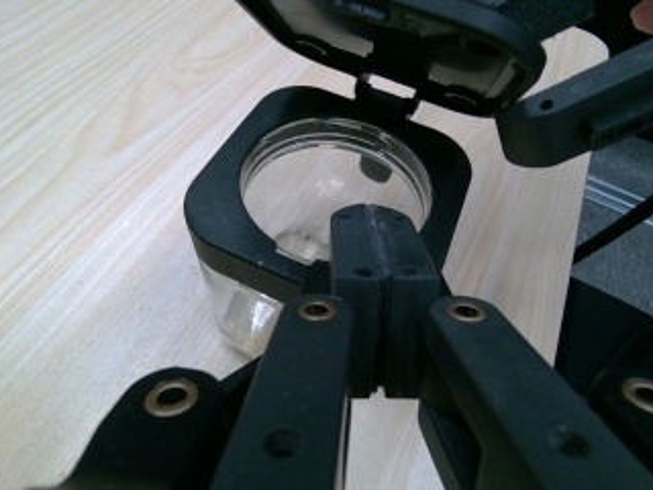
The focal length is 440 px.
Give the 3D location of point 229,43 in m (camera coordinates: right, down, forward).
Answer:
(-0.066, -0.137, 0.303)

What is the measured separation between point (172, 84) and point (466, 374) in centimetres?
26.8

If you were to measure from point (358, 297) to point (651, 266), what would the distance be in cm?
119.9

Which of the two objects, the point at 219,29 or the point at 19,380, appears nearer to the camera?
the point at 19,380

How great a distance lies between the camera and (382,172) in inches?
5.86

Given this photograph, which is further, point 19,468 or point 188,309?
point 188,309

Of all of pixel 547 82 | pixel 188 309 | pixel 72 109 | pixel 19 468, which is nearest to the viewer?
pixel 19 468

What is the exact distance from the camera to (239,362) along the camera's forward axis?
182 millimetres

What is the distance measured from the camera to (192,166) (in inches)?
9.41

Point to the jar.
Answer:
(313,219)

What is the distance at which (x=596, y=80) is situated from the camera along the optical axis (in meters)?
0.099

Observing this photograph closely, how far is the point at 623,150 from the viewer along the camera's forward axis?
1224mm

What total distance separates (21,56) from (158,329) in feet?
0.698

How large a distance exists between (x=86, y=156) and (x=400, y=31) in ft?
0.623

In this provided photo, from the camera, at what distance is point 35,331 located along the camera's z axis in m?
0.182

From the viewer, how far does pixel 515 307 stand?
0.207 metres

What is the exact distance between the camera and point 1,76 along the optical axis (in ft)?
0.868

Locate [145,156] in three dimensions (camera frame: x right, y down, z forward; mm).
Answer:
(-97, -48, 240)
